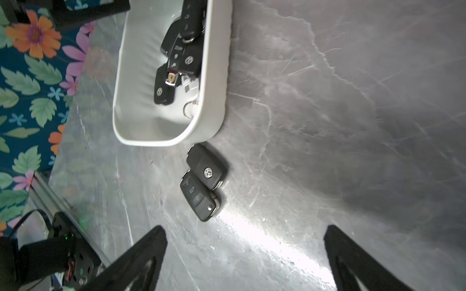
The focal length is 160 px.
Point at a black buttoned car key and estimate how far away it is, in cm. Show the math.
Pixel: (164, 92)
Edges: (163, 104), (165, 63)
Span in pixels = sqrt((165 - 163)^2 + (104 - 63)^2) = 41 px
Actual span ≈ 6.4 cm
Distance from the camera = focal length * actual span / span in pixels = 160 * 6.4 / 41 = 25.0 cm
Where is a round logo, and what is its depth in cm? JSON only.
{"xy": [207, 172], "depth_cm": 21.2}
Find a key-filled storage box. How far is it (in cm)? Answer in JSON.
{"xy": [148, 123], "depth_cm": 26.4}
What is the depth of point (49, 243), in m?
0.312
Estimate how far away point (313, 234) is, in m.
0.166
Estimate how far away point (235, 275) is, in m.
0.196
